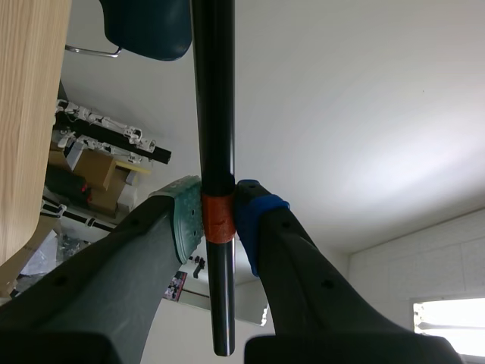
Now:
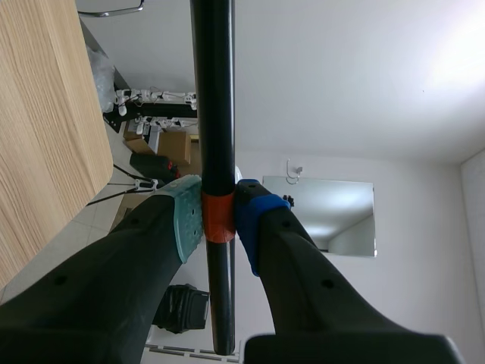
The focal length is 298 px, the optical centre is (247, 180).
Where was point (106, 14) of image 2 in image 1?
[76, 51]
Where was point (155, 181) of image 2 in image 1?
[63, 206]
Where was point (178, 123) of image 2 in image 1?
[108, 149]
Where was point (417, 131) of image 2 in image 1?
[325, 219]
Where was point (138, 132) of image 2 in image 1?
[60, 144]
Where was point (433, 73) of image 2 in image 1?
[348, 180]
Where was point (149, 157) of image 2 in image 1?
[64, 173]
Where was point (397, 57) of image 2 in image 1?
[325, 158]
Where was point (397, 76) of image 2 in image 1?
[321, 173]
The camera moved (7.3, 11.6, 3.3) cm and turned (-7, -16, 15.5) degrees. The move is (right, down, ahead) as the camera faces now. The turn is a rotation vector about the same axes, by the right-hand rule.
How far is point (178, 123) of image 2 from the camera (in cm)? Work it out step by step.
Same point in image 1: (108, 149)
Lens distortion: small
Without the rotation = (108, 149) rotated by (7, 16, -15.5) degrees = (190, 141)
Disparity in y = 141 − 123 = 18 px
Pixels from centre = 141 − 180 = -39 px
Depth = (focal length × move down − pixels from centre × move ahead) / disparity = (298 × 11.6 − (-39) × 3.3) / 18 = (3456.8 − (-128.7)) / 18 = 3585.5 / 18 = 199.2 cm
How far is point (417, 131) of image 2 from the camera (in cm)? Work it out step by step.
Same point in image 1: (325, 219)
Lens distortion: small
Without the rotation = (325, 219) rotated by (7, 16, -15.5) degrees = (426, 148)
Disparity in y = 148 − 131 = 17 px
Pixels from centre = 148 − 180 = -32 px
Depth = (focal length × move down − pixels from centre × move ahead) / disparity = (298 × 11.6 − (-32) × 3.3) / 17 = (3456.8 − (-105.6)) / 17 = 3562.4 / 17 = 209.6 cm
